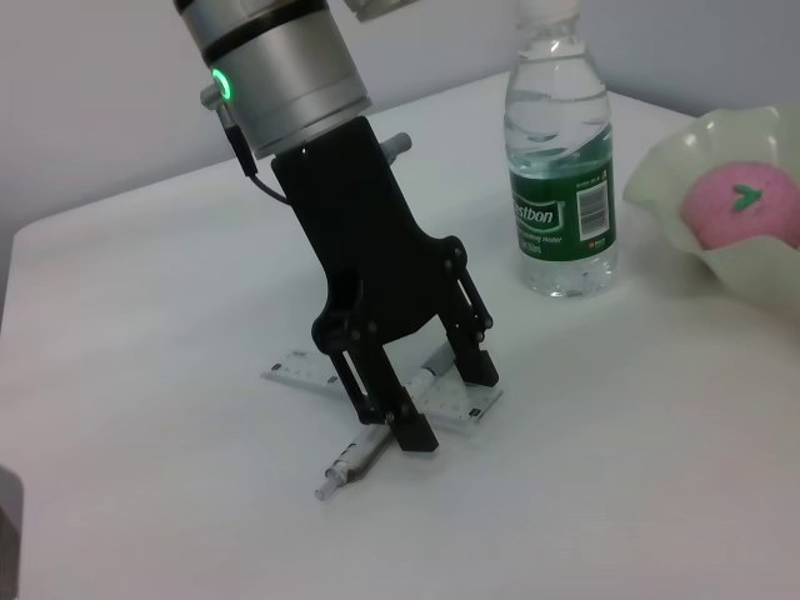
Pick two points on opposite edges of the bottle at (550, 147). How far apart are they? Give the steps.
Real size ~ 5.9 cm
Edges: (506, 150), (613, 145)
Size in pixels = sqrt((613 - 506)**2 + (150 - 145)**2) = 107 px
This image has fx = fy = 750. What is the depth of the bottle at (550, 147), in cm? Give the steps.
Distance = focal length * real size / size in pixels = 750 * 5.9 / 107 = 41.4 cm
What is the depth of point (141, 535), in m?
0.364
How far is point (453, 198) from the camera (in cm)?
62.9
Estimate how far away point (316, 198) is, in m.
0.319
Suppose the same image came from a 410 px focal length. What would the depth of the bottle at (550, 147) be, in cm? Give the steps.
Distance = focal length * real size / size in pixels = 410 * 5.9 / 107 = 22.6 cm
